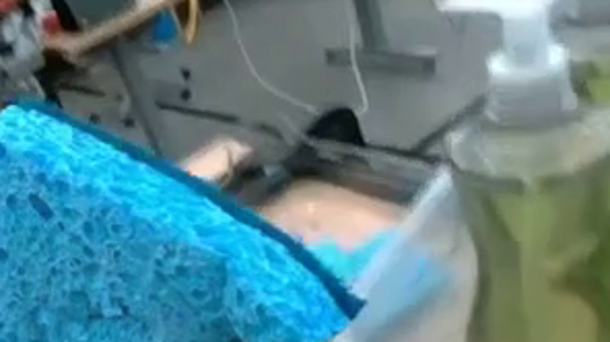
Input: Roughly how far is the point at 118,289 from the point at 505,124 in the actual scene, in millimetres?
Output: 197 mm
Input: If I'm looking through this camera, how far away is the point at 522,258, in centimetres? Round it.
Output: 28 cm
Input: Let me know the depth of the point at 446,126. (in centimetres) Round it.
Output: 253 cm
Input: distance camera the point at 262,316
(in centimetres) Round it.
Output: 9 cm
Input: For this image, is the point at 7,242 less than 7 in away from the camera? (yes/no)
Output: yes
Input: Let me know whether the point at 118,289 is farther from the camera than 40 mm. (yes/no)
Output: yes
